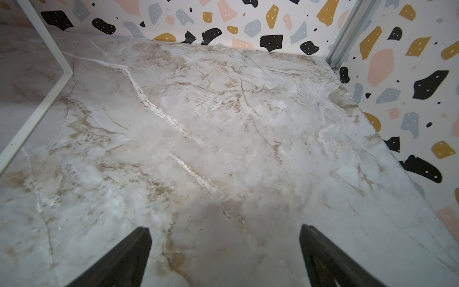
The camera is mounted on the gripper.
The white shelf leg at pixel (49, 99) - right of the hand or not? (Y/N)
N
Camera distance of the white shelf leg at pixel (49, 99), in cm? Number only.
22
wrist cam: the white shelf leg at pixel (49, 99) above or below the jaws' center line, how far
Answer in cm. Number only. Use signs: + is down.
-4
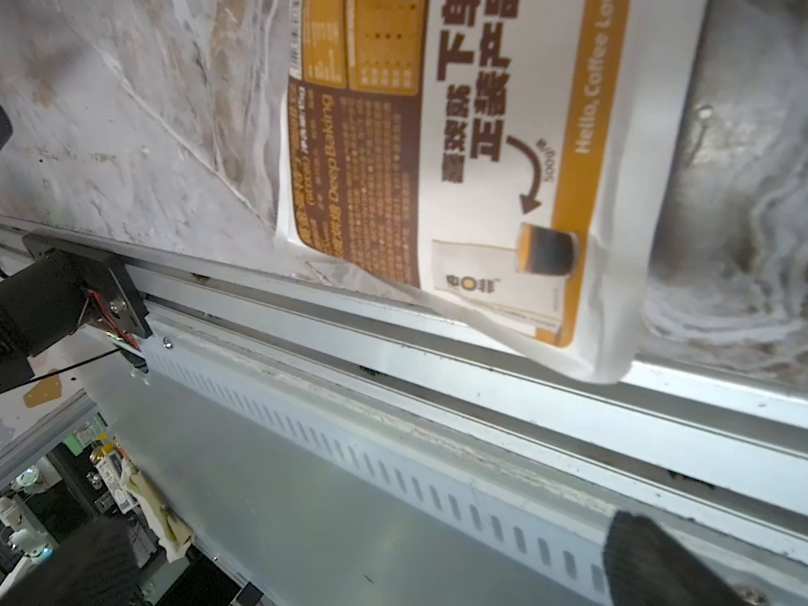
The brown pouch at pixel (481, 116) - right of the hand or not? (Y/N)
Y
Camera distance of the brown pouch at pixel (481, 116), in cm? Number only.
11
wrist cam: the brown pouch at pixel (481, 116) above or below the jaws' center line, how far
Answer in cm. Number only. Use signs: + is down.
-6
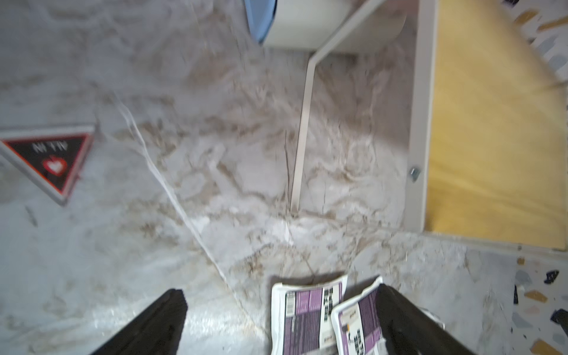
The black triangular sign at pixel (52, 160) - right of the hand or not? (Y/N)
N
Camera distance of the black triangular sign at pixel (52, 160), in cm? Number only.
17
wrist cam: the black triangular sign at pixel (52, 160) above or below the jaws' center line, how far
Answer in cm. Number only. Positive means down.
-3
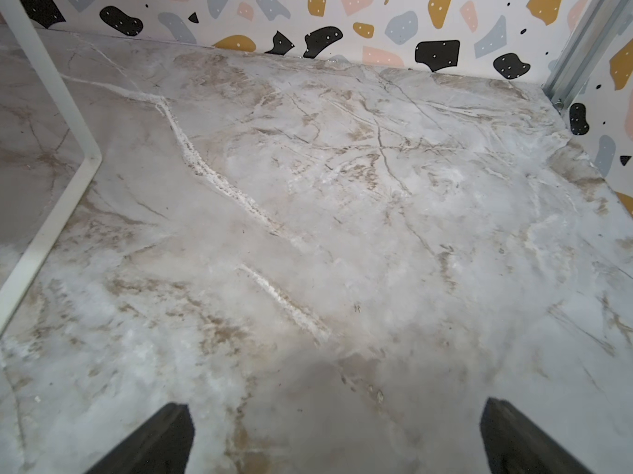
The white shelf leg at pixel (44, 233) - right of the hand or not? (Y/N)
N
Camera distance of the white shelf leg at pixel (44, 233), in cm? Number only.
19
